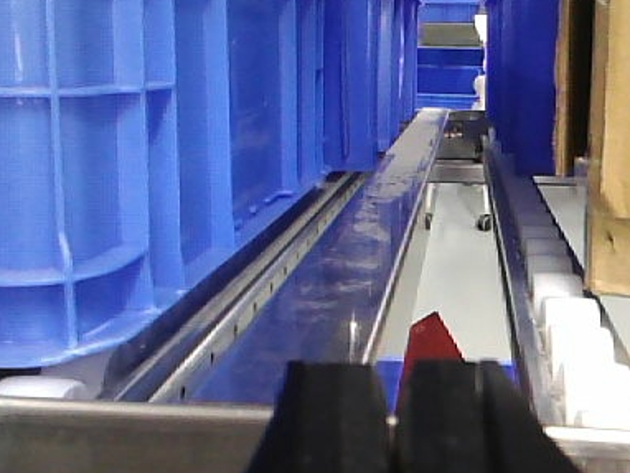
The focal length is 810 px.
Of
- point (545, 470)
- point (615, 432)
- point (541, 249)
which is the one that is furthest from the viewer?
point (541, 249)

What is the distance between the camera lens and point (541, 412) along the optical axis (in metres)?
0.27

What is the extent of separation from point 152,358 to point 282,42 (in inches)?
8.98

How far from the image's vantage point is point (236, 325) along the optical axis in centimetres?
34.4

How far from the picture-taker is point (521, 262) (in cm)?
41.4

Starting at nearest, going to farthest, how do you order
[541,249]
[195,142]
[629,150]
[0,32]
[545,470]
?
[545,470] → [0,32] → [629,150] → [195,142] → [541,249]

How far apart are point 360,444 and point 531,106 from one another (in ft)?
1.85

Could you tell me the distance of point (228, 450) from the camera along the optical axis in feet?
0.68

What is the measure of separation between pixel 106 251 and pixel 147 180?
0.089ft

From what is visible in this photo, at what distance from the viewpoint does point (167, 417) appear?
208mm

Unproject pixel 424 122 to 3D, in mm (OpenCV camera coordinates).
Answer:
(116, -120, 850)

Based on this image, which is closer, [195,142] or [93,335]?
[93,335]

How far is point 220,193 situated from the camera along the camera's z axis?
0.36 metres

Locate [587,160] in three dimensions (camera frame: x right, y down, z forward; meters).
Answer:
(0.115, -0.032, 0.334)

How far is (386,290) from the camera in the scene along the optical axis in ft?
1.27

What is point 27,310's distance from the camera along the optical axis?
0.26 meters

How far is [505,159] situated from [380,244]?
36.0 centimetres

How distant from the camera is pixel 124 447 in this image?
21.1 centimetres

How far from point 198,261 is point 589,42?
0.18 meters

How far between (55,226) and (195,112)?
9.7cm

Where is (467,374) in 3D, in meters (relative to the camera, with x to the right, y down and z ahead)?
(0.020, 0.019, 0.109)

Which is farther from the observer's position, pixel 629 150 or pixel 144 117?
pixel 629 150

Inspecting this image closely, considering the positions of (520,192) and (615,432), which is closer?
(615,432)
